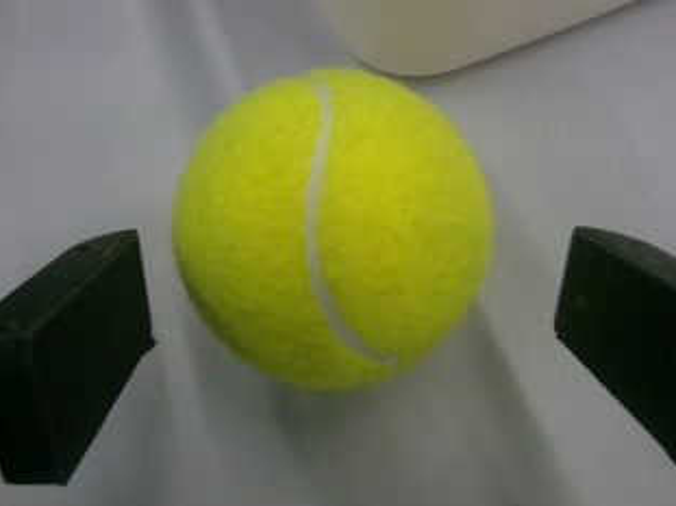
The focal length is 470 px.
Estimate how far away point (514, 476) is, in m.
0.114
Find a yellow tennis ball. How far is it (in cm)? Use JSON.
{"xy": [333, 216], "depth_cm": 7.7}
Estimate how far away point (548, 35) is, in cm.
16.6
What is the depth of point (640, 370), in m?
0.074
